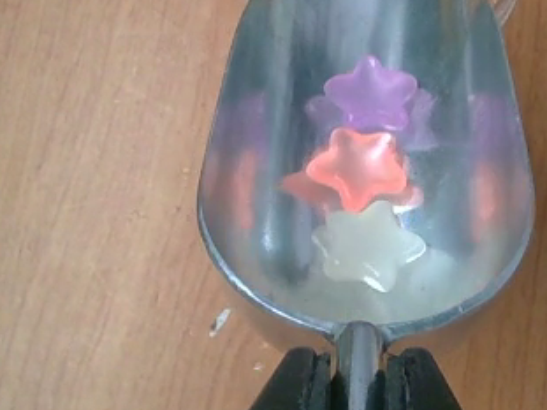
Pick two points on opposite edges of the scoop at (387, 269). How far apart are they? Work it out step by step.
Physical span: about 4.6 cm
Edges: (220, 269), (516, 269)
Span in the image = 516 - 220 = 296 px
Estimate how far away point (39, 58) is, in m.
0.251
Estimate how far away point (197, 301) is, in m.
0.229
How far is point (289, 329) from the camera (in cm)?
10.0
